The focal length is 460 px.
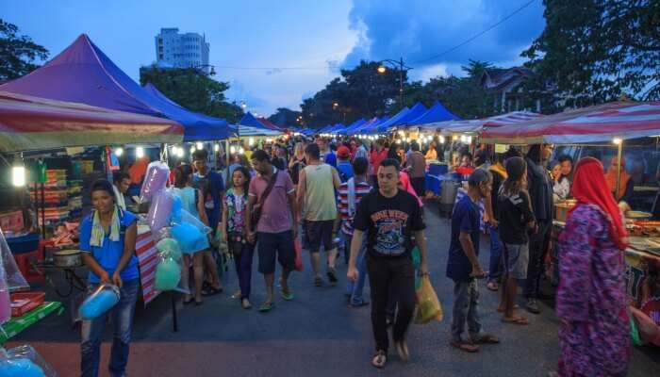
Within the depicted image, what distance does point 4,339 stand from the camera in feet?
9.18

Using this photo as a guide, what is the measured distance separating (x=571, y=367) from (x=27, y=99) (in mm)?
4929

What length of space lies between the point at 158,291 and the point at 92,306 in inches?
84.7

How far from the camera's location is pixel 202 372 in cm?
421

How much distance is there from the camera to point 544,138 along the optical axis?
230 inches

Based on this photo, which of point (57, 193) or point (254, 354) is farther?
point (57, 193)

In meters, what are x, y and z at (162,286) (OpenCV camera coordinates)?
(-1.78, 1.05, 4.92)

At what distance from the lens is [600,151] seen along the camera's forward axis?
11.3 m

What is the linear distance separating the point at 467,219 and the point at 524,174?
1.20m

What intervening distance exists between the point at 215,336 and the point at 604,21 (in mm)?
14895

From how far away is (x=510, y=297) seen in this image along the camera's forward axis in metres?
5.09

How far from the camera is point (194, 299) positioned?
6129 millimetres

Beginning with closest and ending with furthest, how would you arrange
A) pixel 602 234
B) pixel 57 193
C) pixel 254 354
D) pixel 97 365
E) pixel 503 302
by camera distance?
1. pixel 602 234
2. pixel 97 365
3. pixel 254 354
4. pixel 503 302
5. pixel 57 193

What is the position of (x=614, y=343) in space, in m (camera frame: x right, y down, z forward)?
(1.89, 1.03, 3.07)

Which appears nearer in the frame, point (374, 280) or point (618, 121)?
point (374, 280)

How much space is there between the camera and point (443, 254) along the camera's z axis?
27.0 ft

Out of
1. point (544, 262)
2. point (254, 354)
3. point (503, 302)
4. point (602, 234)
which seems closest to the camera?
point (602, 234)

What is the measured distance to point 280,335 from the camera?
4980 mm

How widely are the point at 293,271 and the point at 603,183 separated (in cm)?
501

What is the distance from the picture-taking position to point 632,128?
15.9 feet

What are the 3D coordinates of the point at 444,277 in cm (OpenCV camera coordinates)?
(170, 132, 687)

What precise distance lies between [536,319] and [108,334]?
482 cm

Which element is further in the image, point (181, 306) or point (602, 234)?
point (181, 306)
